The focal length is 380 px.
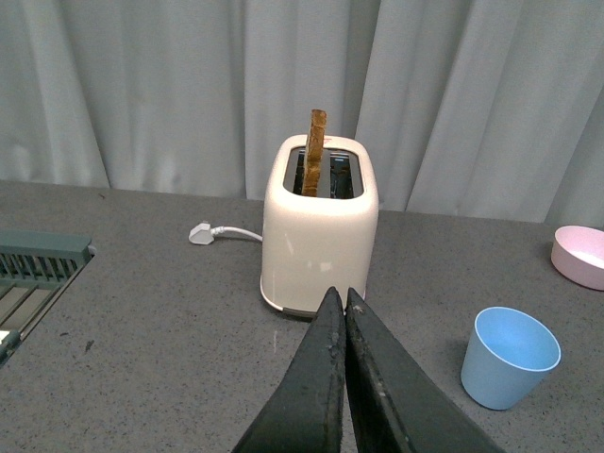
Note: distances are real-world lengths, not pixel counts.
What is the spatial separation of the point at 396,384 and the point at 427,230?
638mm

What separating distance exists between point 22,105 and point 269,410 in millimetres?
810

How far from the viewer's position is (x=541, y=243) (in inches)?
25.72

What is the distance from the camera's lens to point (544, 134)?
0.615 m

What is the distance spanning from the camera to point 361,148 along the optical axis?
1.724ft

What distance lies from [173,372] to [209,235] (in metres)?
0.240

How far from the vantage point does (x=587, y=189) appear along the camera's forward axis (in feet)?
2.218

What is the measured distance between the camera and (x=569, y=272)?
22.41 inches

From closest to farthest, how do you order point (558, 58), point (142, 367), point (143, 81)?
1. point (142, 367)
2. point (558, 58)
3. point (143, 81)

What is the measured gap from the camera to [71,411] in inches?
14.11

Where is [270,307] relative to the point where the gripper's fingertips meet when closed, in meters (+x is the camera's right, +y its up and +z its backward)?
(-0.049, -0.076, -0.388)

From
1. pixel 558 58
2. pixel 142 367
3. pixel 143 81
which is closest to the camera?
pixel 142 367

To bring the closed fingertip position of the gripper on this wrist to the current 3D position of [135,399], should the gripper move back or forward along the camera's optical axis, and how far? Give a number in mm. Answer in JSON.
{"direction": "forward", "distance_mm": 270}

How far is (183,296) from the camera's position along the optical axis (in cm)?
49.6

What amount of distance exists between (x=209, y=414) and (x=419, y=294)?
315mm

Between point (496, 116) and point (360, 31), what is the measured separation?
26.1 centimetres

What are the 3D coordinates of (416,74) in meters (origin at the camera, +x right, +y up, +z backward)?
(0.181, 0.249, -0.590)

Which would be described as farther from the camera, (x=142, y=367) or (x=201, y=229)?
(x=201, y=229)

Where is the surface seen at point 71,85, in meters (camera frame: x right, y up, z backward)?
(-0.384, 0.244, -0.622)

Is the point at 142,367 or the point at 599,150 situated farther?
the point at 599,150

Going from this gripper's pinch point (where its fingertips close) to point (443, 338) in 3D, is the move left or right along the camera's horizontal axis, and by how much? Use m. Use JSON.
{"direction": "right", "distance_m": 0.165}

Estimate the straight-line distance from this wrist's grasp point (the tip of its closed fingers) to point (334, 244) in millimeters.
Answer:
306

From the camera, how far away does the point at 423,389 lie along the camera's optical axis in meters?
0.065

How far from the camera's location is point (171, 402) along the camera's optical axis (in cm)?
37.2

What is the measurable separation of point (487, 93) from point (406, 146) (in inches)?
5.74

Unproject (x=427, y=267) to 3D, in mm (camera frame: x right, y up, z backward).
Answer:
(193, -55, -579)

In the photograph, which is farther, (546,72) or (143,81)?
(143,81)
